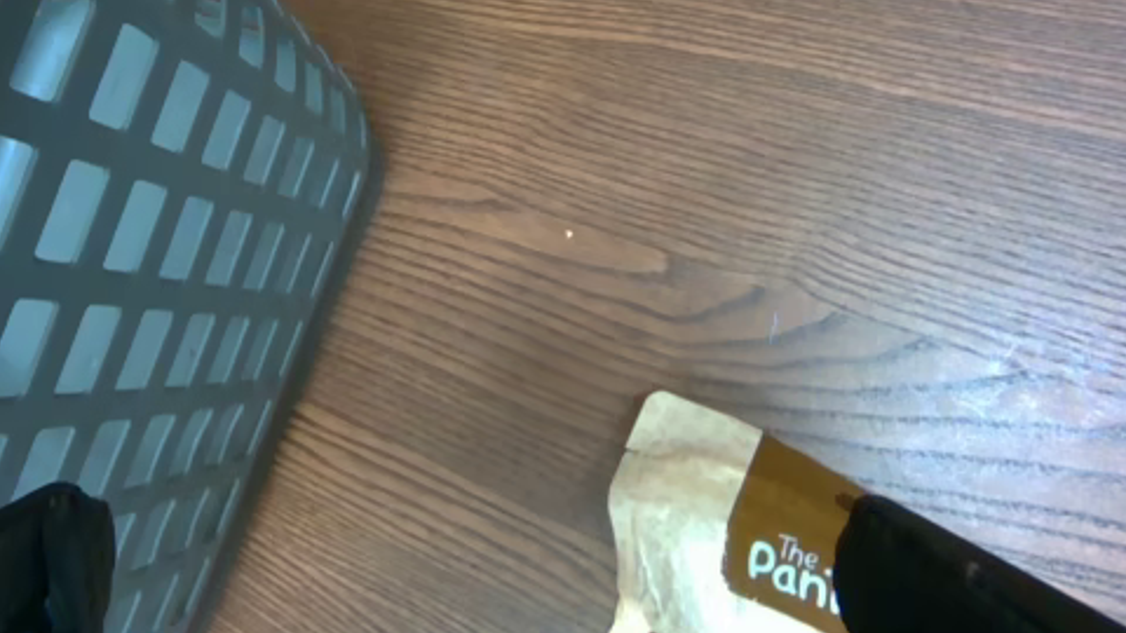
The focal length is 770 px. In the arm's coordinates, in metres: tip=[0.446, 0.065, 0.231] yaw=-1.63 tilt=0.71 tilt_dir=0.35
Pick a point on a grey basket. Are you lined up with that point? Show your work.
Grey basket: at (50, 158)
Going straight down, the gripper lands at: (638, 445)
Offset right in the image ≈ -0.113 m
Offset up in the image ≈ 0.070 m
Image right, in the arm's axes = (cos(yaw), sin(yaw)) = (cos(-1.63), sin(-1.63)) = (-0.059, -0.998)
Image up, in the arm's axes = (-sin(yaw), cos(yaw)) = (0.998, -0.059)
Move = offset right · image right + offset up · image up = -0.113 · (-0.059, -0.998) + 0.070 · (0.998, -0.059) = (0.077, 0.109) m
Goal = tip + move = (0.446, 0.065) + (0.077, 0.109) = (0.523, 0.174) m
Length of the move = √(0.077² + 0.109²) = 0.133 m
Lined up (within 0.02 m)? 0.133 ≥ 0.02, so no
